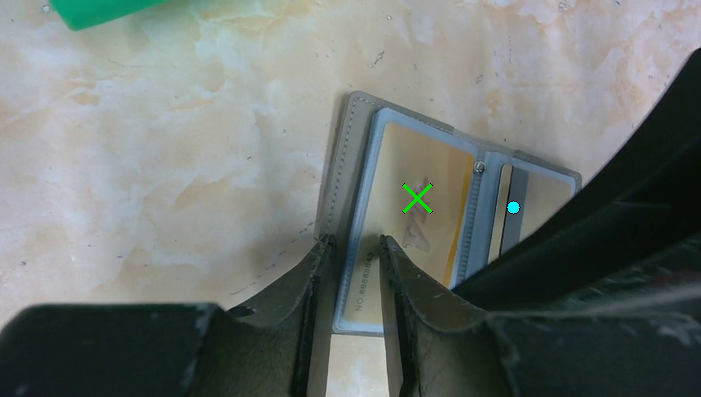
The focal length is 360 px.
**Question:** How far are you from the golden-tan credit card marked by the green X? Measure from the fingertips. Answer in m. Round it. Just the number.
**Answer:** 0.04

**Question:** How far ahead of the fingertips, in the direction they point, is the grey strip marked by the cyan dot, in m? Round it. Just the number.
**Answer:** 0.04

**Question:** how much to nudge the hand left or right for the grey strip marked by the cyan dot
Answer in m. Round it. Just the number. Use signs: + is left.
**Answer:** -0.08

